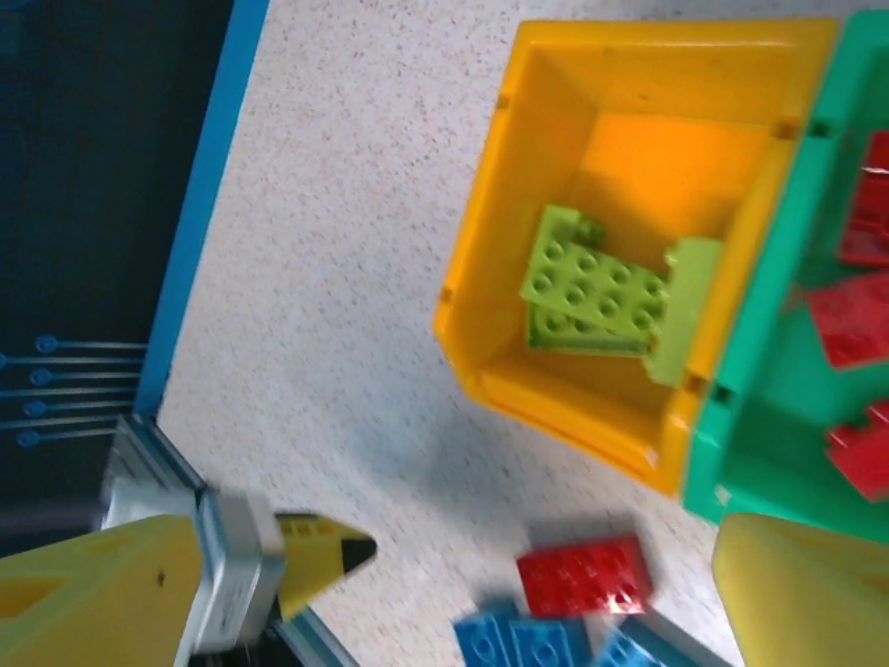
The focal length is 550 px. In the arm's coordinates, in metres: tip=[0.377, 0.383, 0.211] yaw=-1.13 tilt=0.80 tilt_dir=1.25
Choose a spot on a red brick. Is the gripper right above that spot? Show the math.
Red brick: pixel (584, 575)
Where the gripper would land: (671, 447)
Offset right in the picture ~ -0.057 m
Offset up in the picture ~ -0.075 m
Picture right, in the arm's axes = (cos(yaw), sin(yaw)) = (cos(-1.13), sin(-1.13)) = (0.427, -0.904)
Picture up, in the arm's axes = (-sin(yaw), cos(yaw)) = (0.904, 0.427)
Move = offset right * picture right + offset up * picture up = -0.057 * (0.427, -0.904) + (-0.075) * (0.904, 0.427) = (-0.092, 0.020) m
New position = tip + move = (0.377, 0.383) + (-0.092, 0.020) = (0.285, 0.403) m
Distance to move = sqrt((-0.092)**2 + 0.020**2) = 0.094 m
Lined up (within 0.02 m)? 0.094 >= 0.02, so no
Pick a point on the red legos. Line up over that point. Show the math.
Red legos: pixel (854, 317)
Where the gripper would land: (671, 447)
Offset right in the picture ~ 0.057 m
Offset up in the picture ~ 0.048 m
Picture right, in the arm's axes = (cos(yaw), sin(yaw)) = (cos(-1.13), sin(-1.13)) = (0.427, -0.904)
Picture up, in the arm's axes = (-sin(yaw), cos(yaw)) = (0.904, 0.427)
Move = offset right * picture right + offset up * picture up = 0.057 * (0.427, -0.904) + 0.048 * (0.904, 0.427) = (0.068, -0.031) m
New position = tip + move = (0.377, 0.383) + (0.068, -0.031) = (0.445, 0.352) m
Distance to move = sqrt(0.068**2 + (-0.031)**2) = 0.075 m
Lined up before moving (within 0.02 m)? 0.075 >= 0.02, so no
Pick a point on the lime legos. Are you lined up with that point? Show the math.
Lime legos: pixel (597, 292)
Where the gripper would land: (671, 447)
Offset right in the picture ~ -0.039 m
Offset up in the picture ~ 0.065 m
Picture right, in the arm's axes = (cos(yaw), sin(yaw)) = (cos(-1.13), sin(-1.13)) = (0.427, -0.904)
Picture up, in the arm's axes = (-sin(yaw), cos(yaw)) = (0.904, 0.427)
Move = offset right * picture right + offset up * picture up = -0.039 * (0.427, -0.904) + 0.065 * (0.904, 0.427) = (0.042, 0.063) m
New position = tip + move = (0.377, 0.383) + (0.042, 0.063) = (0.419, 0.446) m
Distance to move = sqrt(0.042**2 + 0.063**2) = 0.076 m
Lined up (within 0.02 m)? 0.076 >= 0.02, so no
